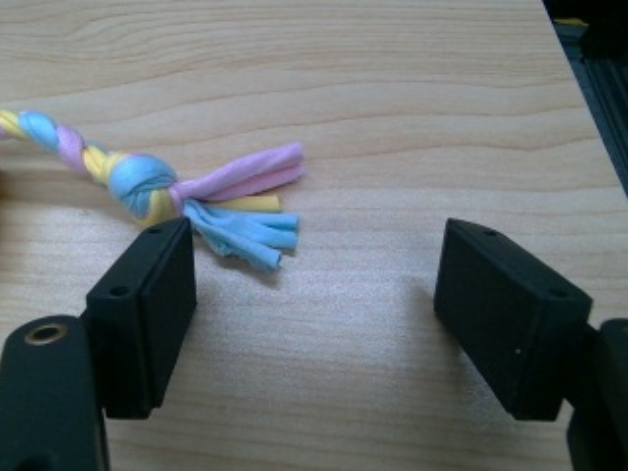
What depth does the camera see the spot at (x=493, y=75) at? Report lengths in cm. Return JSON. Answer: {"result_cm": 15.3}
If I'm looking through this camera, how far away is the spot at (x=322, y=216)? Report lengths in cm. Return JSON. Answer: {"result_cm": 12.1}
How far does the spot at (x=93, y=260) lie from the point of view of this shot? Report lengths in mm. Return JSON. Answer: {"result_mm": 109}
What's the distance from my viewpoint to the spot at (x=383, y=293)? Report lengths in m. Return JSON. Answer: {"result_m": 0.111}
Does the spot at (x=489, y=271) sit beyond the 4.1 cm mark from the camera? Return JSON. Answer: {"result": true}
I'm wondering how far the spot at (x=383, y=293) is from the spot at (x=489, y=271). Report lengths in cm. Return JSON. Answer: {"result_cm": 3.7}
